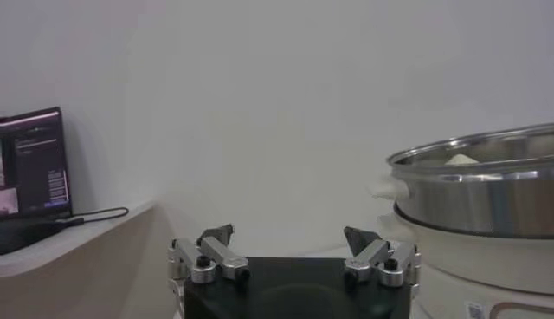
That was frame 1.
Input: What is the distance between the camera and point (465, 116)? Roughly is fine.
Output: about 25 inches
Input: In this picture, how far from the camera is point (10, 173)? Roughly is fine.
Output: about 26 inches
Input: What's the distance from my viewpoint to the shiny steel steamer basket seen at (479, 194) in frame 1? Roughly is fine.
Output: about 11 inches
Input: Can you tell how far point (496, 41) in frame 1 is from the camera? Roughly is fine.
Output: about 25 inches
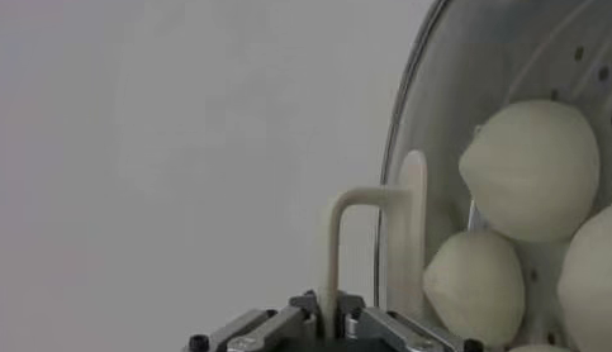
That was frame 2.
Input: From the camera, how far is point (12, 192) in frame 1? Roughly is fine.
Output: about 26 inches
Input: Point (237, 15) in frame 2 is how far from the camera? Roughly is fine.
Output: about 19 inches
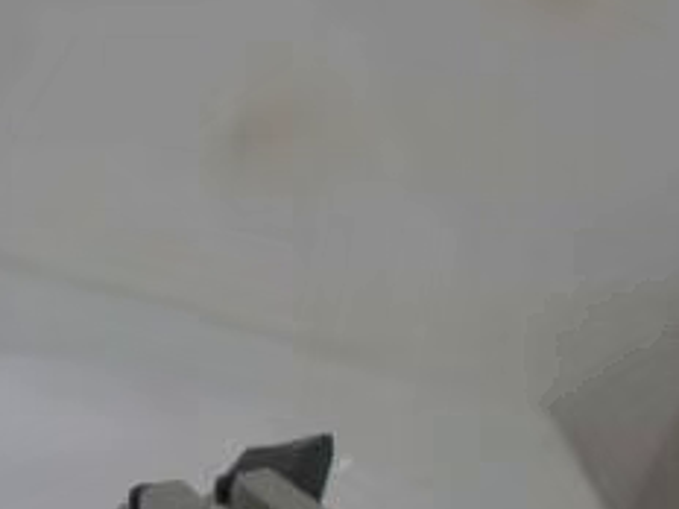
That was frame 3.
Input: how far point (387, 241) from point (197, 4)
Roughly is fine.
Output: about 8 inches
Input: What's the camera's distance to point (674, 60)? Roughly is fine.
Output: about 27 inches
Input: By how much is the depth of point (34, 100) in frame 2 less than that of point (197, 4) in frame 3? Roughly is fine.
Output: 8 inches
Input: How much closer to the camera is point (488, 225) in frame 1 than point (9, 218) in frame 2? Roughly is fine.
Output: 7 inches
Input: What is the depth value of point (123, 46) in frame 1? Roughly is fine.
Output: about 26 inches
